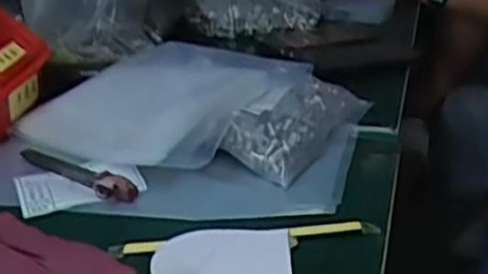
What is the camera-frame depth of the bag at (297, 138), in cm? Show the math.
Opposite edges: (248, 169), (338, 85)
Physical span parallel to the image plane ≈ 11.7 cm
Span in the image = √((338 - 248)² + (169 - 85)²) = 123 px
Focal length ≈ 710 px
Distance = focal length × physical span / span in the image = 710 × 11.7 / 123 = 67.5 cm
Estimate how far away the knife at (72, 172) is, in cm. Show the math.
Opposite edges: (22, 156), (138, 193)
Physical span parallel to the image plane ≈ 10.5 cm
Span in the image = √((138 - 22)² + (193 - 156)²) = 122 px
Distance = focal length × physical span / span in the image = 710 × 10.5 / 122 = 61.1 cm
